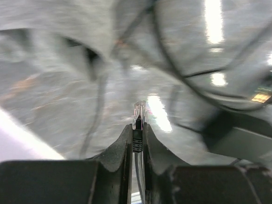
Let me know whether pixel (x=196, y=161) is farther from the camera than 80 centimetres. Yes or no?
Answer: no
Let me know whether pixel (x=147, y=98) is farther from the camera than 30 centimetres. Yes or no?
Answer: no
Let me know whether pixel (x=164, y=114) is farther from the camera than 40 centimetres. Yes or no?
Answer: no
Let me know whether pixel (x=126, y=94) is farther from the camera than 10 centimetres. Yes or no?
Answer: yes
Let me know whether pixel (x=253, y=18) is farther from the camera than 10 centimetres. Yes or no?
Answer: yes
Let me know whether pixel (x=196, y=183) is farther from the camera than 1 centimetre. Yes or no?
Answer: yes
